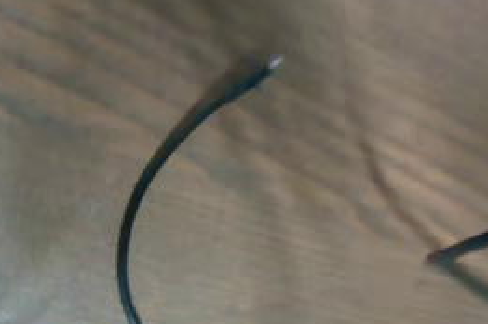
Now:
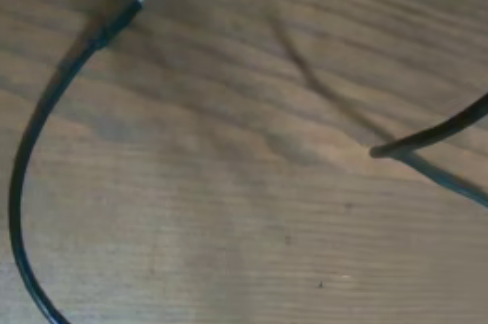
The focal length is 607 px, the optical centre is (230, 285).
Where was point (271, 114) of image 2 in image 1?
[364, 186]
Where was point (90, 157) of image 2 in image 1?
[199, 195]
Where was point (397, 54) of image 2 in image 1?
[486, 152]
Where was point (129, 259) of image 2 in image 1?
[215, 293]
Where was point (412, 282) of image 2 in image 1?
out of view
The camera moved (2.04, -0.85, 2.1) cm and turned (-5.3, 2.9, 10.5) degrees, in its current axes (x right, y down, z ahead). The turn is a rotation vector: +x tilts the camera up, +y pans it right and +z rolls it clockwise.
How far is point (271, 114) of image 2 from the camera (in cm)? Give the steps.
In image 1: (364, 186)
Lens distortion: small
With the camera's turn undone = (364, 186) rotated by (5.3, -2.9, -10.5) degrees = (309, 108)
Shift in x = 309 − 271 = 38 px
Pixels from centre = 309 − 230 = 79 px
Depth = (focal length × move right − pixels from centre × move ahead) ÷ shift = (607 × 2.04 − 79 × 2.1) ÷ 38 = (1238.28 − 165.9) ÷ 38 = 1072.38 ÷ 38 = 28.2 cm
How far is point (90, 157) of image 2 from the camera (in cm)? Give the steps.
In image 1: (199, 195)
Lens distortion: small
With the camera's turn undone = (199, 195) rotated by (5.3, -2.9, -10.5) degrees = (146, 147)
Shift in x = 146 − 90 = 56 px
Pixels from centre = 146 − 230 = -84 px
Depth = (focal length × move right − pixels from centre × move ahead) ÷ shift = (607 × 2.04 − (-84) × 2.1) ÷ 56 = (1238.28 − (-176.4)) ÷ 56 = 1414.68 ÷ 56 = 25.3 cm
